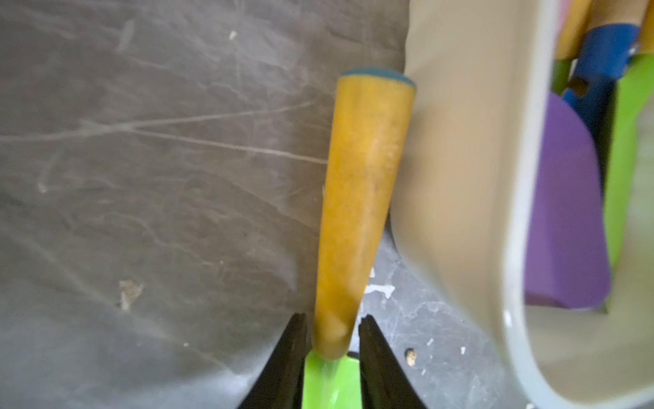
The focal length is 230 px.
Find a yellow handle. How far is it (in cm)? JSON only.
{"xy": [375, 94], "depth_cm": 6.5}
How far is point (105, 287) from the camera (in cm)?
8.0
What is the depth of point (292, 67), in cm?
9.3
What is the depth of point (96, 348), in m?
0.08
